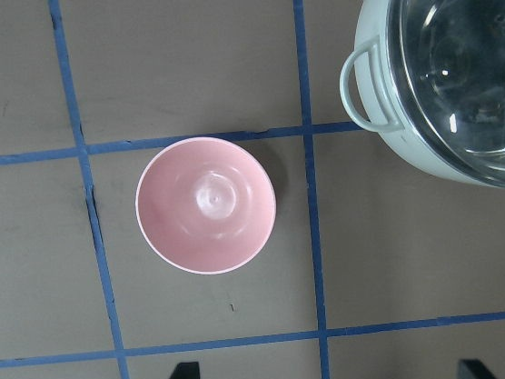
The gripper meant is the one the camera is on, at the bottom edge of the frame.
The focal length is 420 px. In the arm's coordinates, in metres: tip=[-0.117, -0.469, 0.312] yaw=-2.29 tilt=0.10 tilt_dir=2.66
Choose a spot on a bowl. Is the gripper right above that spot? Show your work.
Bowl: pixel (206, 204)
Spot straight below the gripper: (297, 213)
Gap right in the image: about -0.098 m
Gap up in the image: about 0.014 m
Image right, in the arm's axes = (cos(yaw), sin(yaw)) = (cos(-2.29), sin(-2.29)) = (-0.659, -0.752)
Image up, in the arm's axes = (-sin(yaw), cos(yaw)) = (0.752, -0.659)
Move = gap right * image right + gap up * image up = -0.098 * (-0.659, -0.752) + 0.014 * (0.752, -0.659) = (0.075, 0.064) m
Target = tip + move = (-0.117, -0.469) + (0.075, 0.064) = (-0.042, -0.405) m
Length of the move = sqrt(0.075^2 + 0.064^2) = 0.099 m
Lined up (within 0.02 m)? 0.099 >= 0.02, so no
